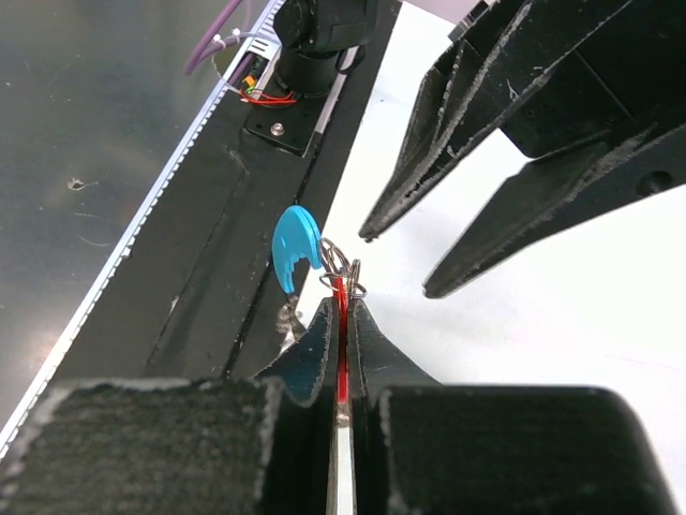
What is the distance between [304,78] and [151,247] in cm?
24.0

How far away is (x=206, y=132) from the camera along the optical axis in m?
0.431

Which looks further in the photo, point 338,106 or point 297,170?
point 338,106

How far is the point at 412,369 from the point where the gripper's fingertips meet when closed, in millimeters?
67

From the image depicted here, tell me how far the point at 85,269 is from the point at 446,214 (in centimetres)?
36.6

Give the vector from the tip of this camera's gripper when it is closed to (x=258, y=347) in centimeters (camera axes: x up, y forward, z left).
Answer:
(-5.9, 21.4, 7.6)

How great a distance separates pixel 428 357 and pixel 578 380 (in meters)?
0.177

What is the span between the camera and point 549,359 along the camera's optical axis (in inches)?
17.55

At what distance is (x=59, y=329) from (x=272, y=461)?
1.194 feet

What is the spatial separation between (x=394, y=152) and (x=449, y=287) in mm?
371

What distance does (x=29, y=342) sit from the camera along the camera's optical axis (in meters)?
0.315

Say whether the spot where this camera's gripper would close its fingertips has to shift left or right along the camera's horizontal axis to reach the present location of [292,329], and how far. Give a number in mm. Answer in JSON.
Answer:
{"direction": "left", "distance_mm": 47}

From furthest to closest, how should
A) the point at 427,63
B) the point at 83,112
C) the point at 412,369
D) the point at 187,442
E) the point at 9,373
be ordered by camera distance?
the point at 427,63
the point at 83,112
the point at 9,373
the point at 412,369
the point at 187,442

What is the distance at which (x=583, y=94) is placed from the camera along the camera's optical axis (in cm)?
13.4

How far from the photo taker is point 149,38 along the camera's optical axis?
46.2 cm

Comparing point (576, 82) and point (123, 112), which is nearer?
point (576, 82)

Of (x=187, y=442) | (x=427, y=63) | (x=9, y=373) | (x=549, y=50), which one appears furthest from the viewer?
(x=427, y=63)

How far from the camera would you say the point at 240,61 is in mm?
485

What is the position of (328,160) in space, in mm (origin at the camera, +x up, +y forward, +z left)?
(111, 468, 21)

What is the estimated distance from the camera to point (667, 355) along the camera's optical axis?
49.5 centimetres

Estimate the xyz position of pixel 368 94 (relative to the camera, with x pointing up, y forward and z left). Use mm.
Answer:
(208, 528, -26)

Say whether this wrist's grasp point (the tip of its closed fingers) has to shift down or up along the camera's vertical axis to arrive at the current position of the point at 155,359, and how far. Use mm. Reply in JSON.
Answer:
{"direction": "down", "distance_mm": 63}

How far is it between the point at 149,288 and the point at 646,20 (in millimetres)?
358

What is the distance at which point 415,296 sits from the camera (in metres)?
0.430

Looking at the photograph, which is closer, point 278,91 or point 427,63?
point 278,91

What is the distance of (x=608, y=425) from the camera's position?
0.106 ft

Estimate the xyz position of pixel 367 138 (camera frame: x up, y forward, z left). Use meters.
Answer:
(0.143, 0.497, -0.023)
